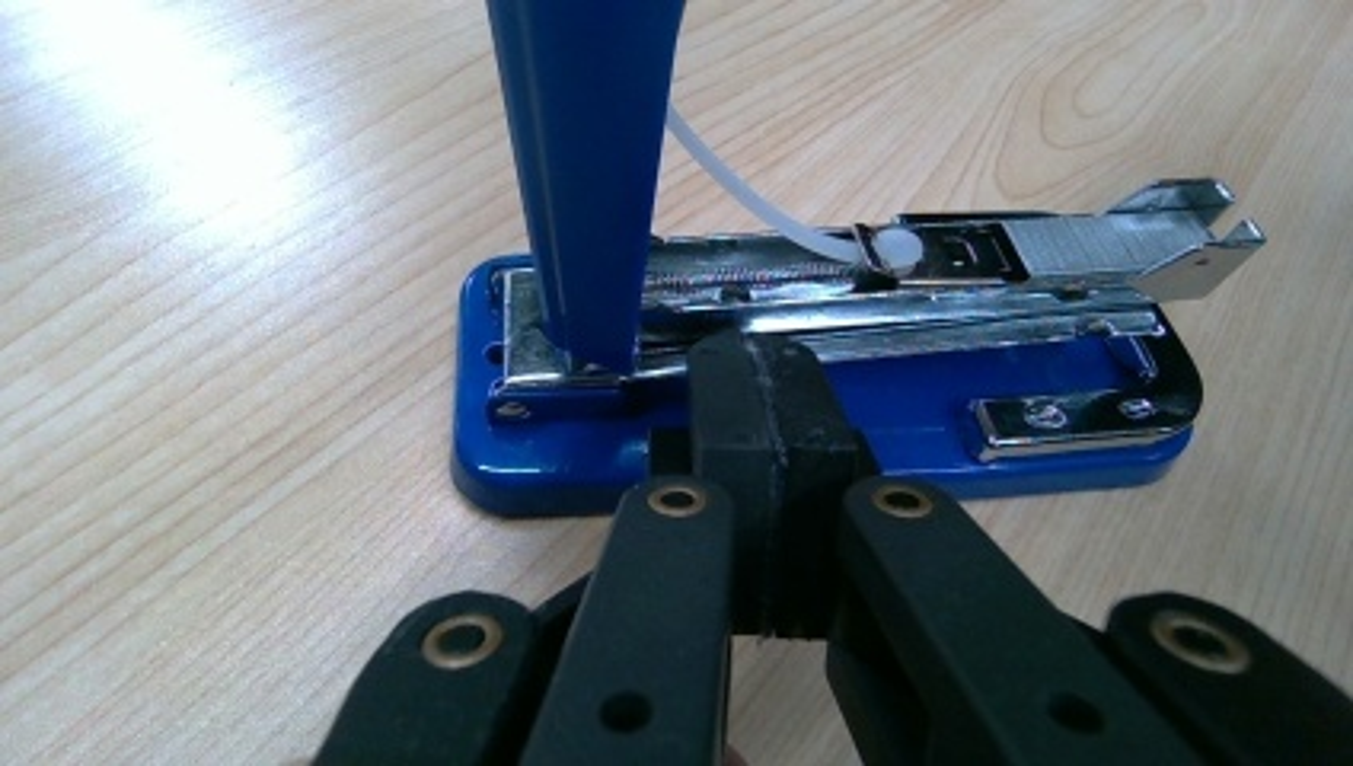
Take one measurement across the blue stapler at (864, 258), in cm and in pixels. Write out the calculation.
Real size ≈ 12.6 cm
Edges: (505, 258), (1246, 258)
Apparent size = 1246 - 505 = 741 px
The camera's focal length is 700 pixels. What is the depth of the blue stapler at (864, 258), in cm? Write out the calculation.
Depth = focal length · real size / apparent size = 700 · 12.6 / 741 = 11.9 cm
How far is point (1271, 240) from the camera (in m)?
0.17
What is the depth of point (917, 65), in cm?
20.3
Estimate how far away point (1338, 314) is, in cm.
16.0
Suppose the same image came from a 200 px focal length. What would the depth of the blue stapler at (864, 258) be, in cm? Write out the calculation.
Depth = focal length · real size / apparent size = 200 · 12.6 / 741 = 3.4 cm
